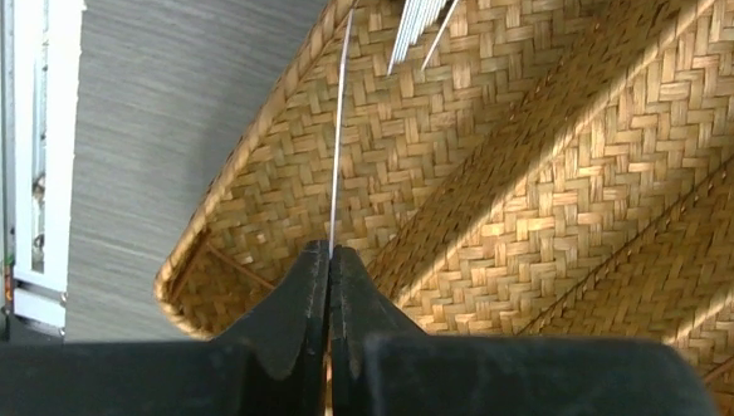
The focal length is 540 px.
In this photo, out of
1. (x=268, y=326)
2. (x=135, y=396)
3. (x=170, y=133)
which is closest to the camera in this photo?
(x=135, y=396)

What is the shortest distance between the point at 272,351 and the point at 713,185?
8.79 inches

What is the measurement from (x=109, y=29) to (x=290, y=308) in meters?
0.197

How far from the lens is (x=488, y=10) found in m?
0.215

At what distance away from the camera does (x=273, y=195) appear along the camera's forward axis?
0.856ft

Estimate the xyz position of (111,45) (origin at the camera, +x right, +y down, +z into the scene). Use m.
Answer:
(-0.116, -0.073, 0.236)

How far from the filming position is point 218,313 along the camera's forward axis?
0.799 feet

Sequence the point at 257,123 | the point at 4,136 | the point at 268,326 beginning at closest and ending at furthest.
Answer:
1. the point at 268,326
2. the point at 257,123
3. the point at 4,136

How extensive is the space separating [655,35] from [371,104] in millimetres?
112

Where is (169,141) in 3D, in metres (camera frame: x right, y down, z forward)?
(-0.095, -0.032, 0.255)

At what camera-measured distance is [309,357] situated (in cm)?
7.6

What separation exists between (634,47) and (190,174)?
0.196m

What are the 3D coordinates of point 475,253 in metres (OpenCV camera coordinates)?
(0.051, 0.021, 0.264)

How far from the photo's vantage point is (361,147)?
246 millimetres

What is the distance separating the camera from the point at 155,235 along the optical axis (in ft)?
0.920

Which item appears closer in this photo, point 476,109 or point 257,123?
point 257,123

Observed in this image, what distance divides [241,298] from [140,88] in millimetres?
111

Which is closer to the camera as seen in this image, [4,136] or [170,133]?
[170,133]

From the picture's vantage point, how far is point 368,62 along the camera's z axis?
9.00 inches

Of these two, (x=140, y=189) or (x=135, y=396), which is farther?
(x=140, y=189)

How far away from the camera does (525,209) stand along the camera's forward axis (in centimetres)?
25.1

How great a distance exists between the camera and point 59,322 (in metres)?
0.338

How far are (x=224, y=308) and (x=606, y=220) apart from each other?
0.585 feet
